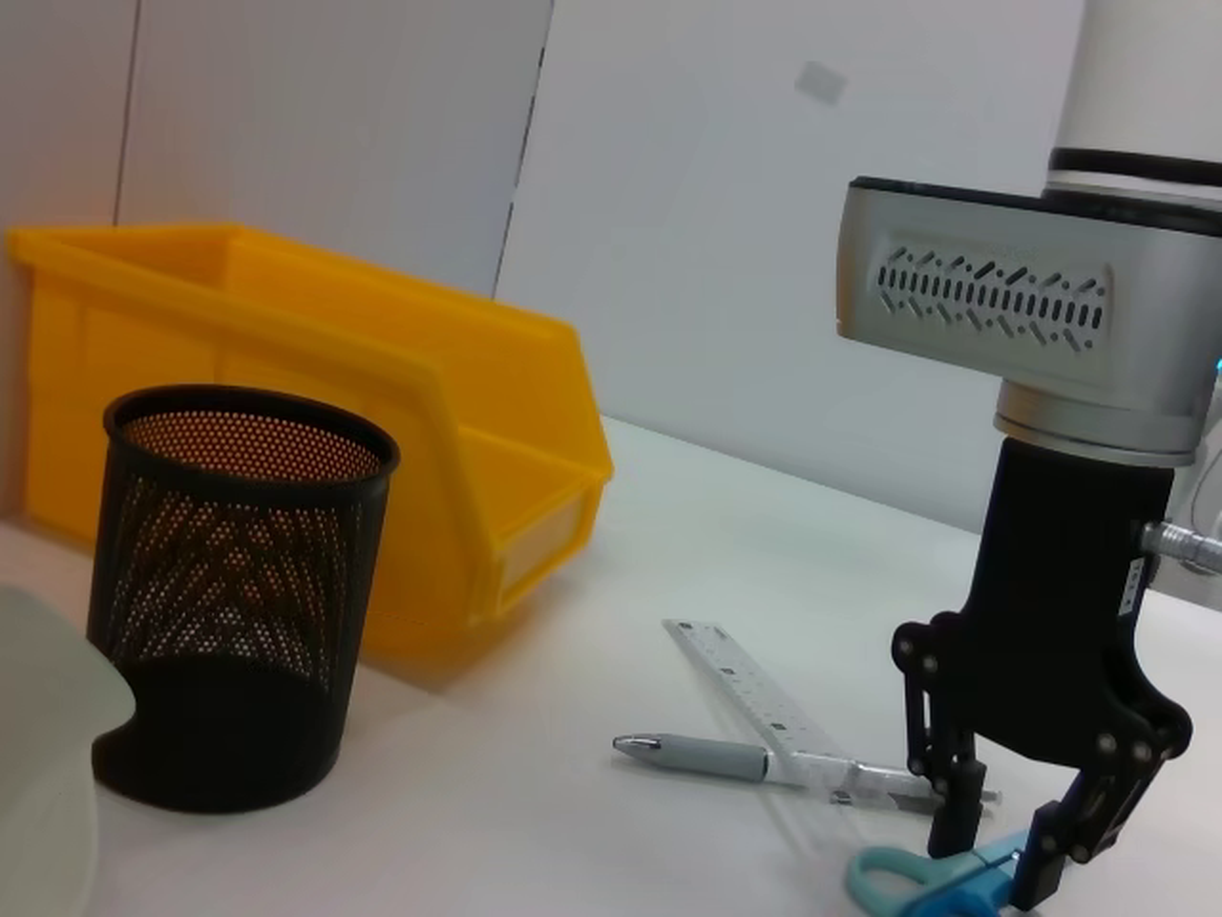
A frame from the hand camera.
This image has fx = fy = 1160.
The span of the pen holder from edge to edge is 0.075 m.
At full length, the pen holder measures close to 0.129 m.
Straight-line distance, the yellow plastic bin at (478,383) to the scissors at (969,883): 0.291 m.
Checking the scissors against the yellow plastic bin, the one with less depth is the scissors.
